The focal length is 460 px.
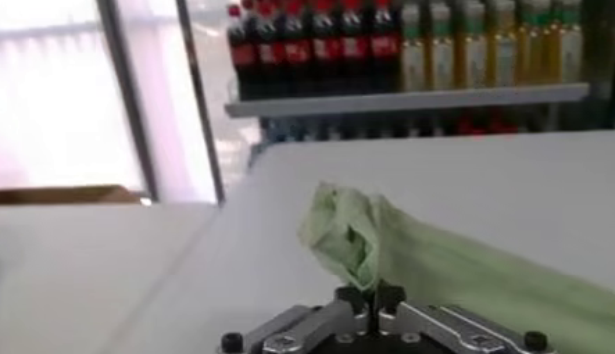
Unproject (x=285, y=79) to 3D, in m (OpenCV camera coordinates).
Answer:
(-0.054, -0.247, 1.172)

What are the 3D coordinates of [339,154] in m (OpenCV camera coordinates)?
(0.043, -0.029, 0.605)

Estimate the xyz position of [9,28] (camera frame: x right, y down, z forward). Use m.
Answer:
(-1.190, -0.594, 1.915)

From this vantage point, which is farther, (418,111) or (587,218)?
(418,111)

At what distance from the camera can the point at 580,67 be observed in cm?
101.6

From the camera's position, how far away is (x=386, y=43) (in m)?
1.084

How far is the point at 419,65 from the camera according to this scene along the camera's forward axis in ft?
3.560

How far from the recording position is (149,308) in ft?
1.196

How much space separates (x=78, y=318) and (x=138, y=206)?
187 millimetres

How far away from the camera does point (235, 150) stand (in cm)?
181.6

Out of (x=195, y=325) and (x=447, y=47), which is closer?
(x=195, y=325)

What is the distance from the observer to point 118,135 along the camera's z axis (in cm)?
202.5

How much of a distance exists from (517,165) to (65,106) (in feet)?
6.517

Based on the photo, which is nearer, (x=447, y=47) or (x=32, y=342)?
(x=32, y=342)

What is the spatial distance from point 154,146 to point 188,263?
1711 millimetres

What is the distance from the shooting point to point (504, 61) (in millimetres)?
1046

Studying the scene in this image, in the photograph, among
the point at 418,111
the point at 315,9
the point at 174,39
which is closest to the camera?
the point at 315,9

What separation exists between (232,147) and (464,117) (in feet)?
3.058

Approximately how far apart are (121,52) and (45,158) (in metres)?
0.672

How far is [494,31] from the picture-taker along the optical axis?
1.038 metres

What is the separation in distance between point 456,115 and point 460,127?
8.7cm

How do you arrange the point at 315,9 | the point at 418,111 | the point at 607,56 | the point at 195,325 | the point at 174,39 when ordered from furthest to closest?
the point at 174,39
the point at 418,111
the point at 315,9
the point at 607,56
the point at 195,325

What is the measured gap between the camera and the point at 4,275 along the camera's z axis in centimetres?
44.0
